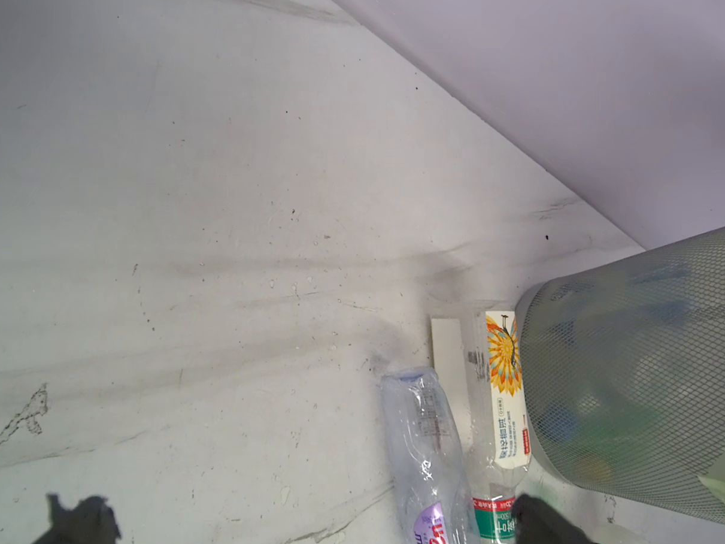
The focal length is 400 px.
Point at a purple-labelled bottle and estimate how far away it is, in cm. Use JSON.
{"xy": [433, 495], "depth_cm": 28.9}
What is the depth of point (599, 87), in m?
0.446
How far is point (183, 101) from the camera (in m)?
0.305
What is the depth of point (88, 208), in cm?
26.0
